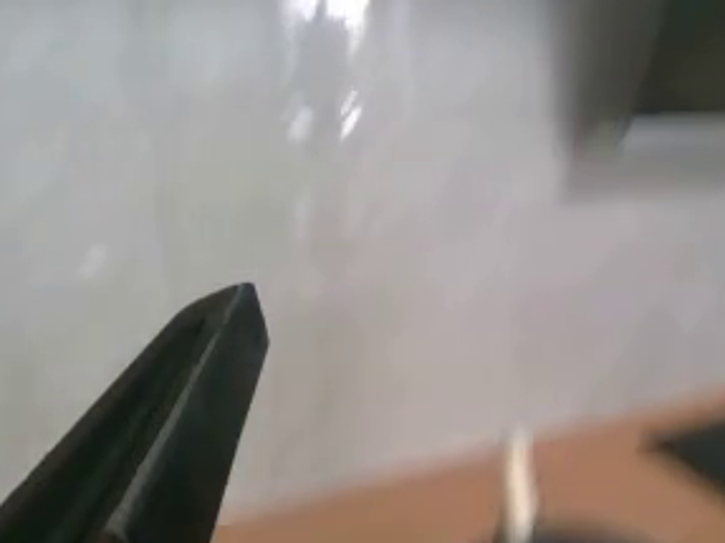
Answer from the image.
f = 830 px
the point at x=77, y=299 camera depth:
31.3 inches
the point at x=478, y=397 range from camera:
39.8 inches
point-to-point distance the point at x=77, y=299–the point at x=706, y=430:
29.4 inches
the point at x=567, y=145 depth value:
37.0 inches
